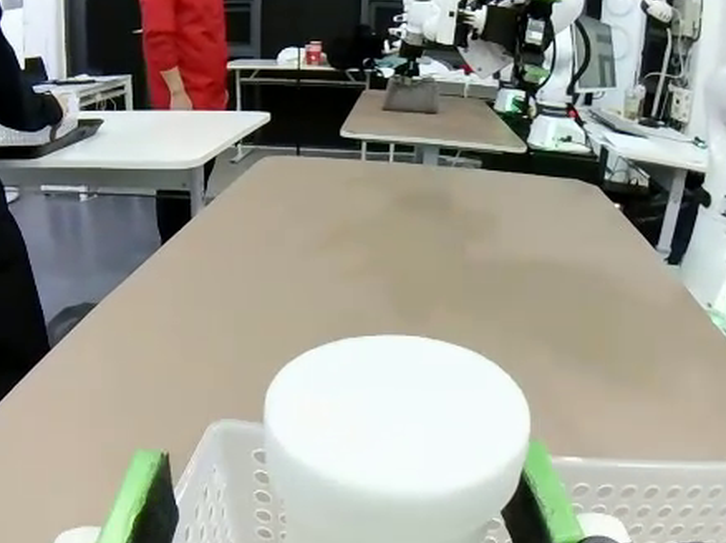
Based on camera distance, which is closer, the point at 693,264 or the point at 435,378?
the point at 435,378

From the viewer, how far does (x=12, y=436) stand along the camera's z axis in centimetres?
32.7

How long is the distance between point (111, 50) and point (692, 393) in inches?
214.70

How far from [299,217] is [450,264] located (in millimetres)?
218

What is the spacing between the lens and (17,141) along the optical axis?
3.451 feet

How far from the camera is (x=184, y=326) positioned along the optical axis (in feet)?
1.56

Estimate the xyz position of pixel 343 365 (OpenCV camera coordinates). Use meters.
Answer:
(-0.004, 0.019, 0.121)

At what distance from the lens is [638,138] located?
2089mm

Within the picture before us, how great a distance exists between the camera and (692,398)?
41.8cm

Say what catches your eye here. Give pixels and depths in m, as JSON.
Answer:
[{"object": "white cap", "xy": [398, 431], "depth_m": 0.102}]

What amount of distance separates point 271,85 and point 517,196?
413.7 cm

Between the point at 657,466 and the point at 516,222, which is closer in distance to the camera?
the point at 657,466

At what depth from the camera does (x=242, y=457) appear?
251 mm

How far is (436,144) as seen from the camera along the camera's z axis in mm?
1826

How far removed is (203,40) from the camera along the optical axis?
217.8cm

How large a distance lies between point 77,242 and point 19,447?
10.190ft

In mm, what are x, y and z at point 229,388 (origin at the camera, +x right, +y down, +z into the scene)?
(-92, 81, 402)

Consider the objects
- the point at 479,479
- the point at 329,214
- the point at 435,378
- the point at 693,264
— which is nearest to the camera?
the point at 479,479
